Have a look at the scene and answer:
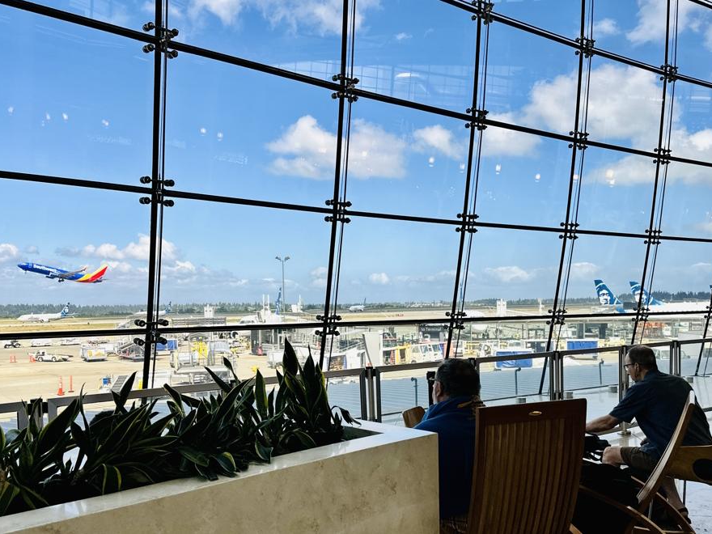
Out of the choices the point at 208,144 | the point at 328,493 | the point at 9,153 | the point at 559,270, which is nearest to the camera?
the point at 328,493

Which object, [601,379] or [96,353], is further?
[601,379]

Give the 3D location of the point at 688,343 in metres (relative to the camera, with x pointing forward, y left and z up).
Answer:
(7.57, -3.53, -0.81)

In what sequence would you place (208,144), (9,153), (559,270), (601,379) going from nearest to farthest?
(9,153) < (208,144) < (601,379) < (559,270)

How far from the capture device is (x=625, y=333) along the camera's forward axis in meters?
8.62

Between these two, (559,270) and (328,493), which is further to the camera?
(559,270)

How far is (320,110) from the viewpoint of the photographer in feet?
19.6

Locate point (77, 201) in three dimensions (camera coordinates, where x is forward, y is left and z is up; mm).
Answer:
(4763, 1893, 448)

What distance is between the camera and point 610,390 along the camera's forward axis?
257 inches

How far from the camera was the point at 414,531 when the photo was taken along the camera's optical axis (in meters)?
2.21

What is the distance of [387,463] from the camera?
2.12m

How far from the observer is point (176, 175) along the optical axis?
5081mm

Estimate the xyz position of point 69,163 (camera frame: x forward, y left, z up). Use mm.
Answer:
(4665, 1908, 691)

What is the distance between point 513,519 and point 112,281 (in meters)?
3.54

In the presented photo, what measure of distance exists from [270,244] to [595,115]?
4380mm

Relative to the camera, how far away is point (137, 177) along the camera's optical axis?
489cm

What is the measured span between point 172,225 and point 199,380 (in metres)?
1.14

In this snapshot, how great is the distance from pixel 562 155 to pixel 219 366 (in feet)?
15.0

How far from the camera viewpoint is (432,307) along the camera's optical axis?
696cm

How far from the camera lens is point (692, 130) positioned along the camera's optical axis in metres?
9.03

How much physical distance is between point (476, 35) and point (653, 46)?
2.95m

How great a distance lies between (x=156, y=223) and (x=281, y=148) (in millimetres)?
1388

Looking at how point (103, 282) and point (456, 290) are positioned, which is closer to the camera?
point (103, 282)
